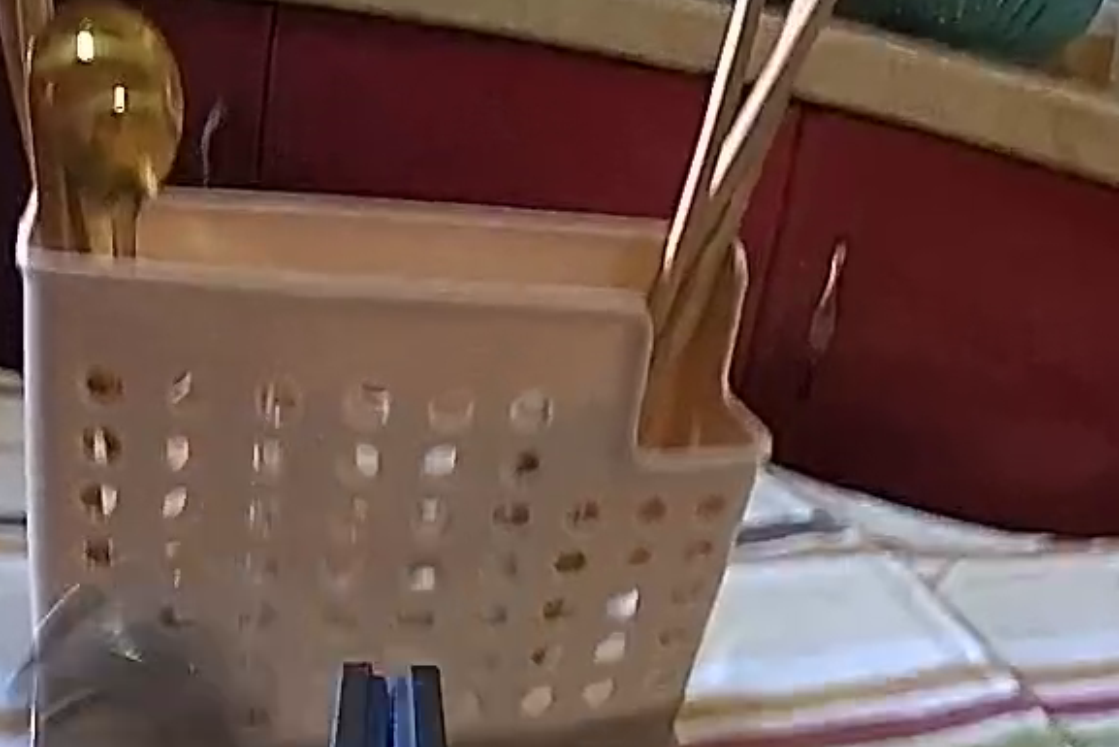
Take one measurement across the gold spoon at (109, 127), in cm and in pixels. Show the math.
Real size ≈ 3.6 cm
Edges: (33, 127), (183, 127)
Size in the image = 183 − 33 = 150 px
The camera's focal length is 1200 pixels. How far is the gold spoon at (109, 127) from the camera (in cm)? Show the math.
Depth = focal length × real size / size in the image = 1200 × 3.6 / 150 = 28.8 cm
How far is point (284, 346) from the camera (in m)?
0.25
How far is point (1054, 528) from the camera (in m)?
0.70
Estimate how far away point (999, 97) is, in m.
0.60
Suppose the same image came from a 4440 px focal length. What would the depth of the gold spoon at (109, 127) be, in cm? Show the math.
Depth = focal length × real size / size in the image = 4440 × 3.6 / 150 = 106.6 cm
